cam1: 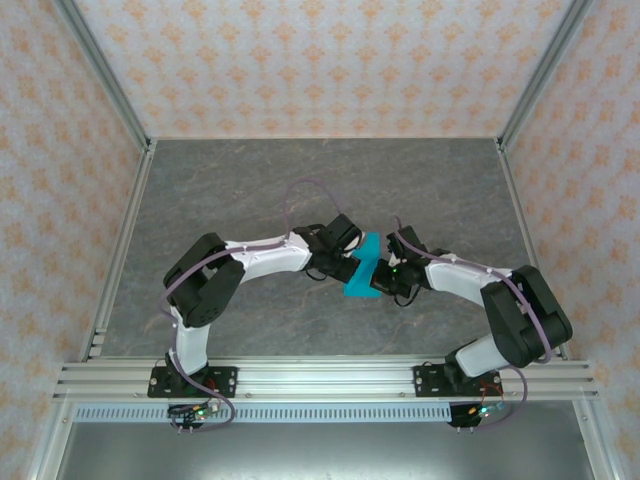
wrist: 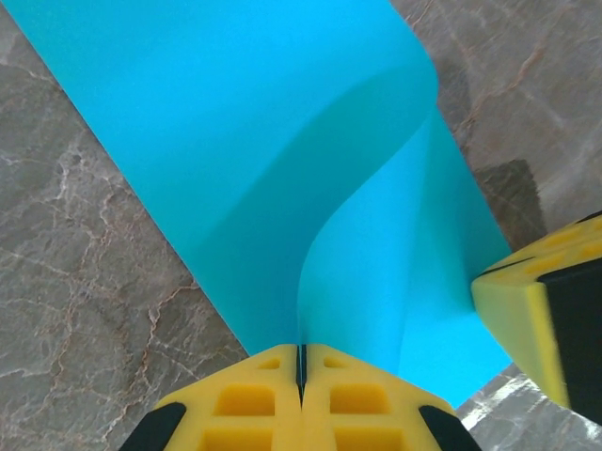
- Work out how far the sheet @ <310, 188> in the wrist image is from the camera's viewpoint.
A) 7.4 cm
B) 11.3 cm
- B)
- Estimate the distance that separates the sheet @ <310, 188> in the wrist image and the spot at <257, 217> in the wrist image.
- 1.9 cm
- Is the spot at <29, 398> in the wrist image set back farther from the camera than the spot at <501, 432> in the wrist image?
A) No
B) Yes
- A)
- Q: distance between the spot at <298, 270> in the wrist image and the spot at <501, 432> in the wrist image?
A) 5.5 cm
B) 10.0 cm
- B)
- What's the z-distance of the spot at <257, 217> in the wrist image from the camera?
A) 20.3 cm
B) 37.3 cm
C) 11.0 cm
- C)
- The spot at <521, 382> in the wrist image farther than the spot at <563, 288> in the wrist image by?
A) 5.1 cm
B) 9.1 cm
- A)
